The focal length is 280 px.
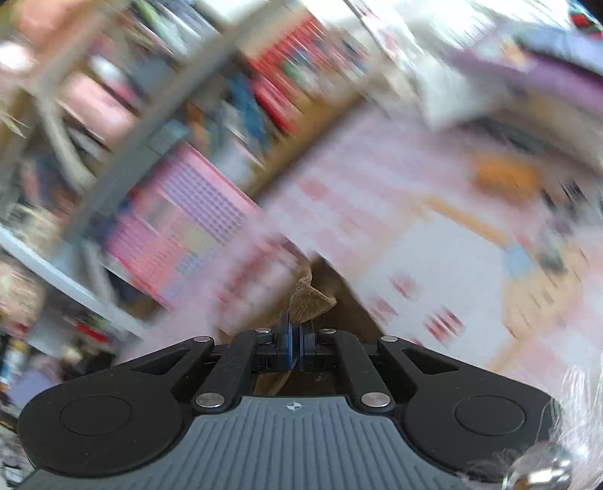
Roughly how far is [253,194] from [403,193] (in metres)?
0.337

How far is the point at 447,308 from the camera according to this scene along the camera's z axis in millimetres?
222

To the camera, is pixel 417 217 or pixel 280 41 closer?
pixel 417 217

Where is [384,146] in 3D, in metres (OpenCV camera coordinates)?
(0.152, -0.172, 0.427)

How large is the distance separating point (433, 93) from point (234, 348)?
40.4 centimetres

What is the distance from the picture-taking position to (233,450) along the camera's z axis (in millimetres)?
41

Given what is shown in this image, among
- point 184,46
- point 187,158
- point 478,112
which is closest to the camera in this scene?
point 478,112

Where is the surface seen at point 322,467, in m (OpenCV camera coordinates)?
(0.005, 0.037, 0.037)

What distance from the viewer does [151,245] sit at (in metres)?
0.568

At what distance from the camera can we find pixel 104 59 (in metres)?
0.375

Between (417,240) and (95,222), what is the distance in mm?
711

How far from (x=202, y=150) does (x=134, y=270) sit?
1.036 ft

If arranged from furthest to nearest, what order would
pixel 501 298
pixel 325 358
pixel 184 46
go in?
1. pixel 184 46
2. pixel 501 298
3. pixel 325 358

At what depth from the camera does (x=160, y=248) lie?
570mm

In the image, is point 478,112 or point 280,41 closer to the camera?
point 478,112

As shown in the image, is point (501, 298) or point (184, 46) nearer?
point (501, 298)

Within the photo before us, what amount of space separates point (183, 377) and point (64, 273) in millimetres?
693

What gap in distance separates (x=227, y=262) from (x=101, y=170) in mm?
329

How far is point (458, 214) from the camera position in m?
0.266

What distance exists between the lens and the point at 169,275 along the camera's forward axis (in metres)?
0.579

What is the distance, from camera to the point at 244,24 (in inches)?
15.82

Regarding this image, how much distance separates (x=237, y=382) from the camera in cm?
6.3

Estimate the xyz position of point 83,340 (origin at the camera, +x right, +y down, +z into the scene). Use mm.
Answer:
(-685, 295, 693)
